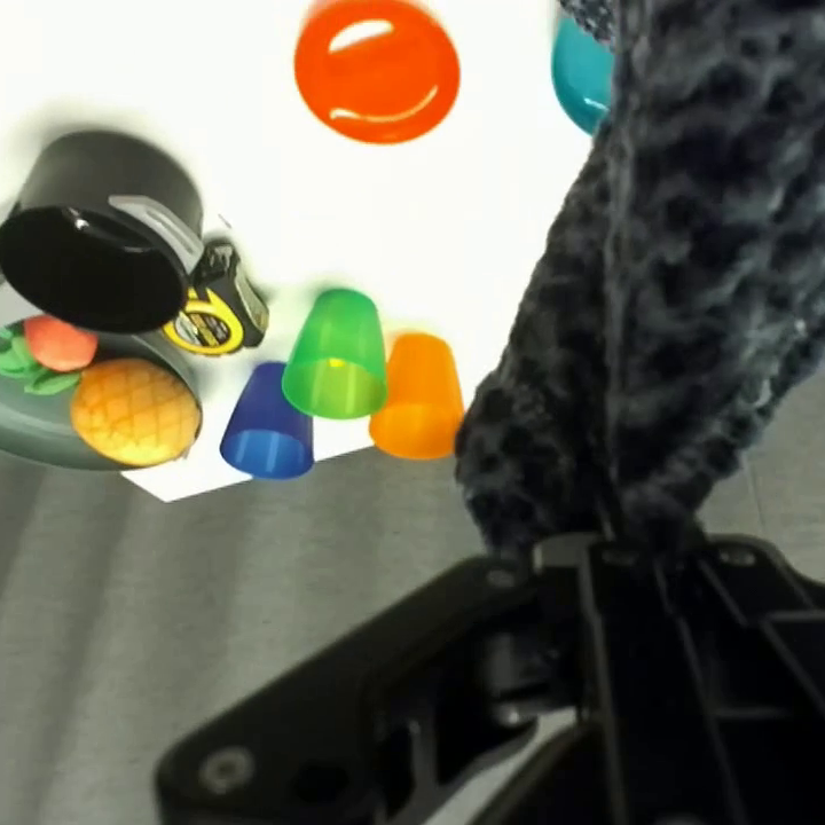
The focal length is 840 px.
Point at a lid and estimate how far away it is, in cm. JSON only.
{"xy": [375, 49], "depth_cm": 47.7}
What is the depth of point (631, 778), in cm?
7.6
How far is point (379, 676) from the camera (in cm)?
9.9
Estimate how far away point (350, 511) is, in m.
1.22
